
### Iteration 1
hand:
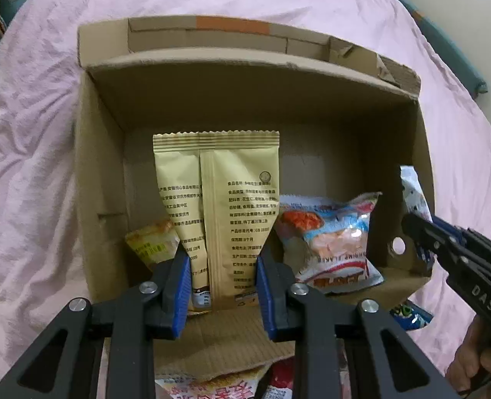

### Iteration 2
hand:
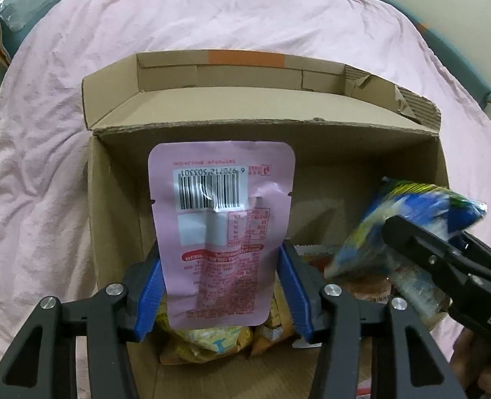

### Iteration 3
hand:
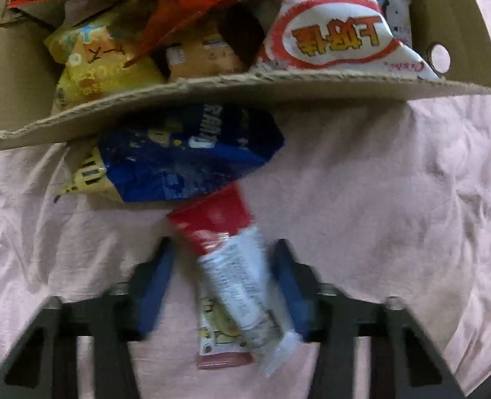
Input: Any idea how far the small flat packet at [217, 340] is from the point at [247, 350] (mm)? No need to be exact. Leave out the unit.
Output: 17
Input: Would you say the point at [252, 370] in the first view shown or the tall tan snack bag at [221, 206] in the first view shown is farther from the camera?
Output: point at [252, 370] in the first view shown
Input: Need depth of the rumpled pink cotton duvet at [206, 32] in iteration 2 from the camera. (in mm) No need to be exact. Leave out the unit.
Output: 394
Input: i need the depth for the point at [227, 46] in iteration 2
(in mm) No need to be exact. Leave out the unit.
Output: 389
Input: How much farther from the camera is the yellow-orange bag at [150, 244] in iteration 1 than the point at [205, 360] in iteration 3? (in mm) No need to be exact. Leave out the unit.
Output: 46
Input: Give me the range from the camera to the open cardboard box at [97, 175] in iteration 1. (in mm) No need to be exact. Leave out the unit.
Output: 120
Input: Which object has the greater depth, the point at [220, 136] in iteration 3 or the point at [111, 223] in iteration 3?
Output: point at [111, 223] in iteration 3
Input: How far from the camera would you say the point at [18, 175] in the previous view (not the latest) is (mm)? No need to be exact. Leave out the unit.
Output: 185
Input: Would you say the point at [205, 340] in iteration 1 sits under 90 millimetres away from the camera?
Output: No.
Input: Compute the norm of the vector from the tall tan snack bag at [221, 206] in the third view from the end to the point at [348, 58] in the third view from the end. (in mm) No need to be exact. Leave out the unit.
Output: 291
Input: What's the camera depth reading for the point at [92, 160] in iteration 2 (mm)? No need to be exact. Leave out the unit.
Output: 95
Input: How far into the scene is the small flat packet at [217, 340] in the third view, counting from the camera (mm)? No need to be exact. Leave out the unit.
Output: 112
